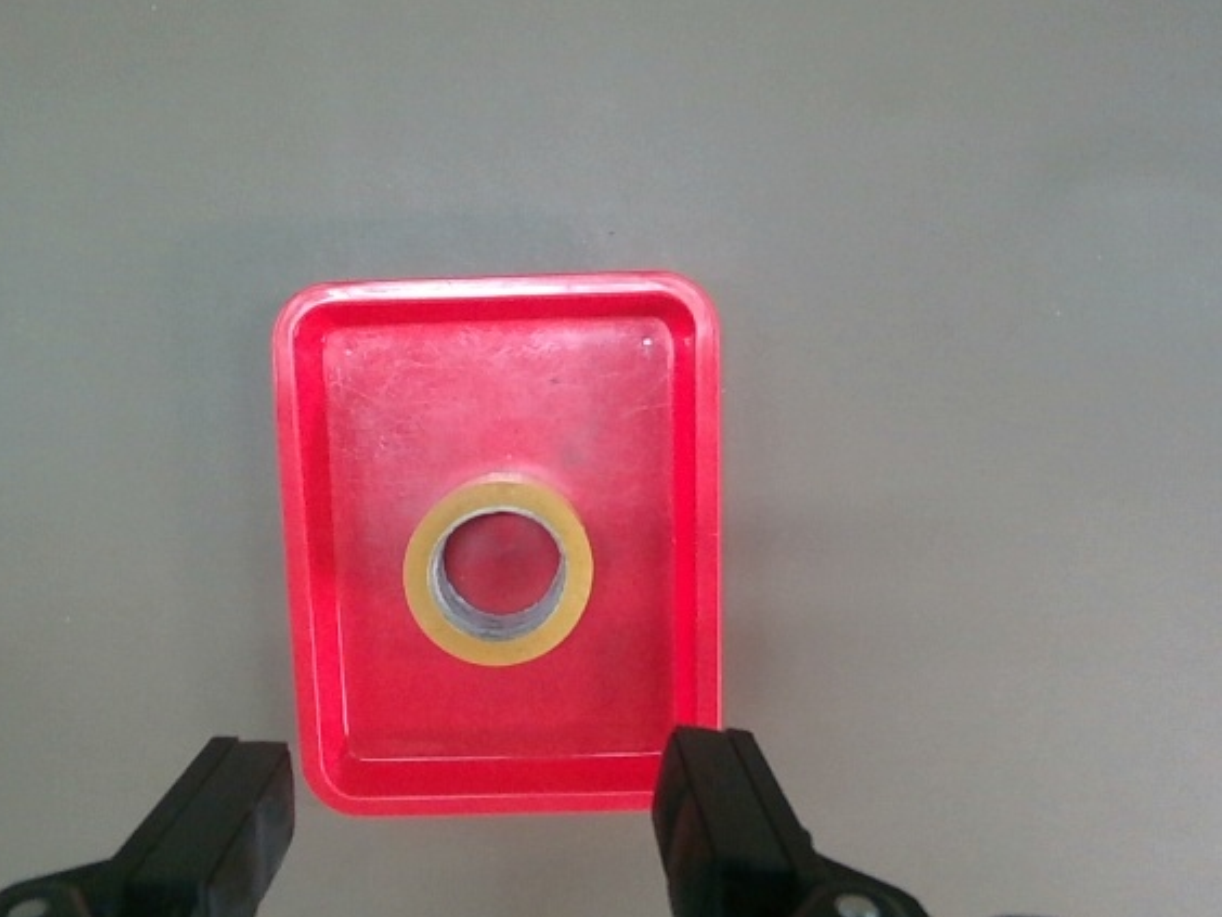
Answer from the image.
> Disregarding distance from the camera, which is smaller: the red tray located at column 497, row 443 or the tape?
the tape
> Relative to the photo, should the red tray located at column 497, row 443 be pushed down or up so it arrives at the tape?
down
